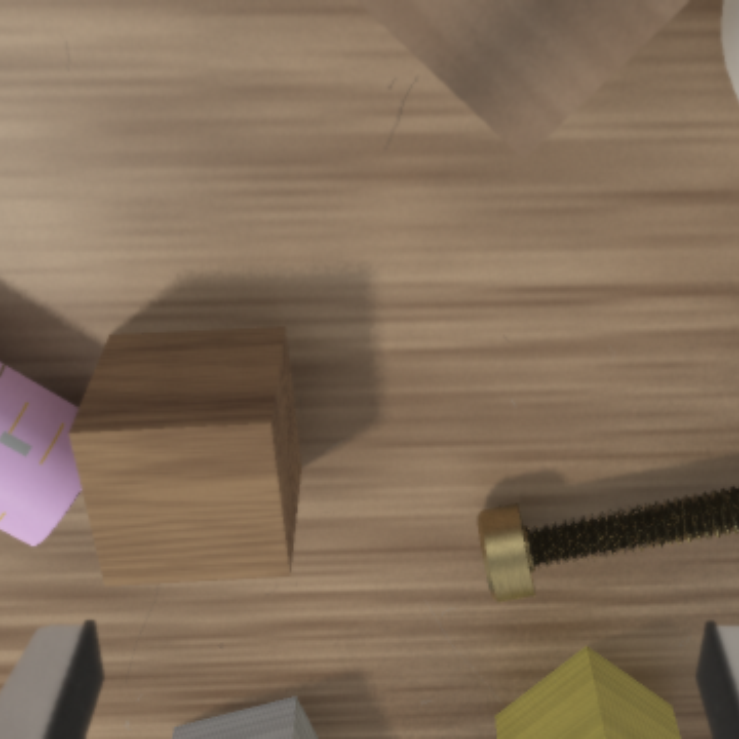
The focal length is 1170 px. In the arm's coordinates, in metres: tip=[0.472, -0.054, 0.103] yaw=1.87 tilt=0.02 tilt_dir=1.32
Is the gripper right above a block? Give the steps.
Block: pixel (189, 456)
Spot straight below the gripper: (396, 227)
Error right in the picture ≈ -0.033 m
Error up in the picture ≈ -0.026 m
Picture right, in the arm's axes = (cos(yaw), sin(yaw)) = (cos(1.87), sin(1.87)) = (-0.295, 0.956)
Picture up, in the arm's axes = (-sin(yaw), cos(yaw)) = (-0.956, -0.295)
Move = error right · picture right + error up · picture up = -0.033 · (-0.295, 0.956) + (-0.026) · (-0.956, -0.295) = (0.035, -0.024) m
Target = tip + move = (0.472, -0.054) + (0.035, -0.024) = (0.507, -0.078) m
Distance to move = √(0.035² + (-0.024)²) = 0.042 m
Lined up (within 0.02 m)? 0.042 ≥ 0.02, so no
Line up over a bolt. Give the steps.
Bolt: pixel (637, 526)
Spot straight below the gripper: (396, 227)
Error right in the picture ≈ 0.049 m
Error up in the picture ≈ -0.059 m
Picture right, in the arm's axes = (cos(yaw), sin(yaw)) = (cos(1.87), sin(1.87)) = (-0.295, 0.956)
Picture up, in the arm's axes = (-sin(yaw), cos(yaw)) = (-0.956, -0.295)
Move = error right · picture right + error up · picture up = 0.049 · (-0.295, 0.956) + (-0.059) · (-0.956, -0.295) = (0.042, 0.064) m
Target = tip + move = (0.472, -0.054) + (0.042, 0.064) = (0.514, 0.010) m
Distance to move = √(0.042² + 0.064²) = 0.077 m
Lined up before the move (within 0.02 m)? 0.077 ≥ 0.02, so no
